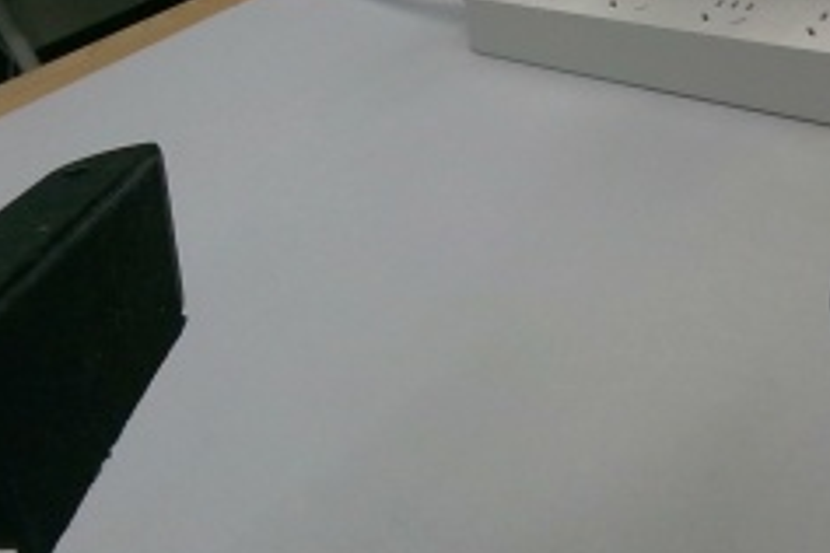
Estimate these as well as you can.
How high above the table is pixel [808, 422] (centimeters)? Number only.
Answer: 0.0
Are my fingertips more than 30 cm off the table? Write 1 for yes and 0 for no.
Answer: 0.
